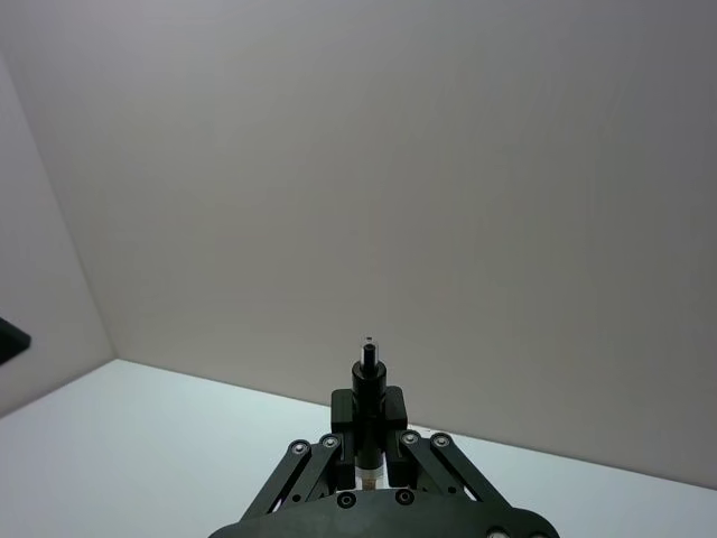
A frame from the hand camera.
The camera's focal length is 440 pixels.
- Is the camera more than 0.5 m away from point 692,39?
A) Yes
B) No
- B
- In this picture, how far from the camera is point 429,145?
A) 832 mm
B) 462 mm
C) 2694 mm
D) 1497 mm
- B
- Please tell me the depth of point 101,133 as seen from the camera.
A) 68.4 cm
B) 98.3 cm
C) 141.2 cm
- A
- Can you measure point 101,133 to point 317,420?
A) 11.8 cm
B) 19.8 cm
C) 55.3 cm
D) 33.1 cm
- C
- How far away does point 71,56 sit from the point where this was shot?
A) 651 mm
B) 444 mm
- A
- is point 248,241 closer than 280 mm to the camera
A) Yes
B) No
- B
